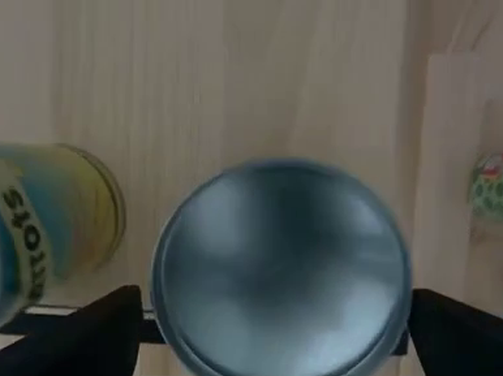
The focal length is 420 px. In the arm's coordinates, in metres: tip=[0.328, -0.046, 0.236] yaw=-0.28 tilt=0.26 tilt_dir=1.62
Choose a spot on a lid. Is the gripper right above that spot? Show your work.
Lid: at (283, 294)
Spot straight below the gripper: (285, 307)
Offset right in the picture ≈ 0.000 m
Offset up in the picture ≈ 0.004 m
Picture right, in the arm's axes = (cos(yaw), sin(yaw)) = (cos(-0.28), sin(-0.28)) = (0.961, -0.276)
Picture up, in the arm's axes = (-sin(yaw), cos(yaw)) = (0.276, 0.961)
Move = offset right * picture right + offset up * picture up = 0.000 * (0.961, -0.276) + 0.004 * (0.276, 0.961) = (0.001, 0.004) m
Target = tip + move = (0.328, -0.046) + (0.001, 0.004) = (0.329, -0.042) m
Length of the move = sqrt(0.001^2 + 0.004^2) = 0.004 m
Lined up (within 0.02 m)? 0.004 < 0.02, so yes
